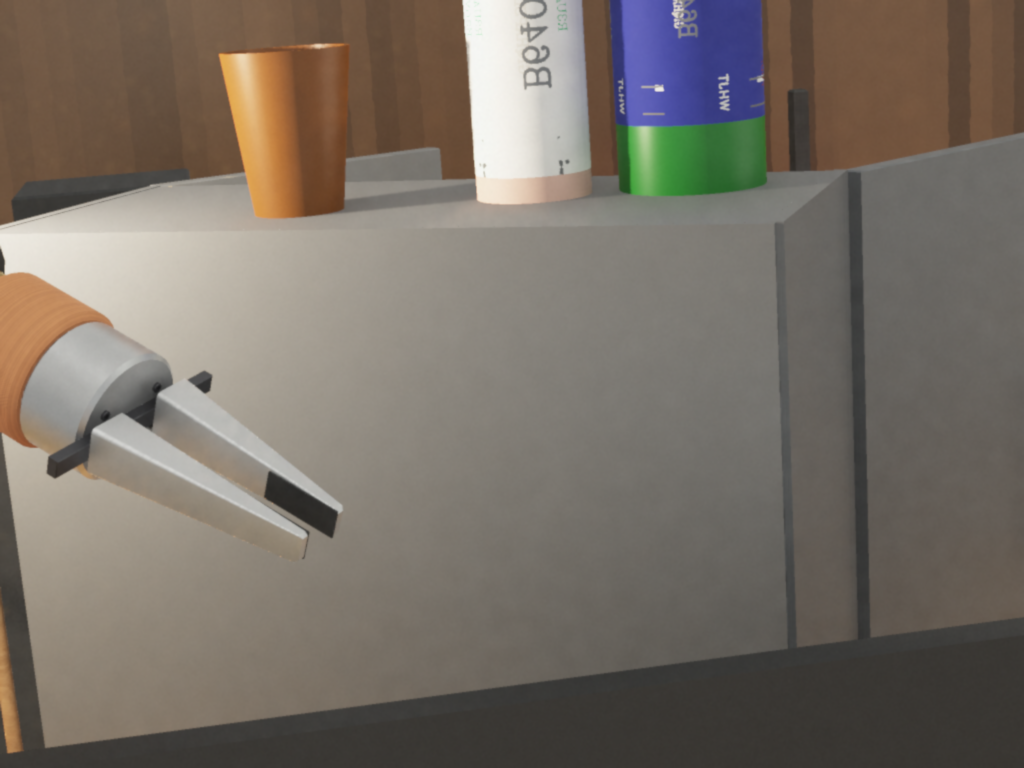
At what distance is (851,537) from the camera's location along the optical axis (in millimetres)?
1117

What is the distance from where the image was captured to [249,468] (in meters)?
0.79

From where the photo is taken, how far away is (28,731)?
5.909 ft

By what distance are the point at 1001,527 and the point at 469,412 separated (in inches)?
17.98

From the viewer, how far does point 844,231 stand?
107.1 cm

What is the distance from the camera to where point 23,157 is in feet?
11.58

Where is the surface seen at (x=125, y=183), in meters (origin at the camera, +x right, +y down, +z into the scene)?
(-0.593, -0.308, 2.711)

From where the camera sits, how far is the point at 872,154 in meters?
3.78

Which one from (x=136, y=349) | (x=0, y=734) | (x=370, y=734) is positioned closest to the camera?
(x=370, y=734)

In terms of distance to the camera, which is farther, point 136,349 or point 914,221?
point 914,221

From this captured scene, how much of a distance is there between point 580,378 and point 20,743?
58.5 cm

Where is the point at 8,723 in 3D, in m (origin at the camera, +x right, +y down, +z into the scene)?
(-0.365, 0.246, 1.281)

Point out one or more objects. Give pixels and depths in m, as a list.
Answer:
- cup (291,126): 1.016 m

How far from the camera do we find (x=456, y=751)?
2.492 feet

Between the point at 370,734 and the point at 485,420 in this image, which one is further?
the point at 485,420

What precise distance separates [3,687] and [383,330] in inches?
19.12

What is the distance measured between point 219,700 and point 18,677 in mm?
784

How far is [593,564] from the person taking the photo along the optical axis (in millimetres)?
973
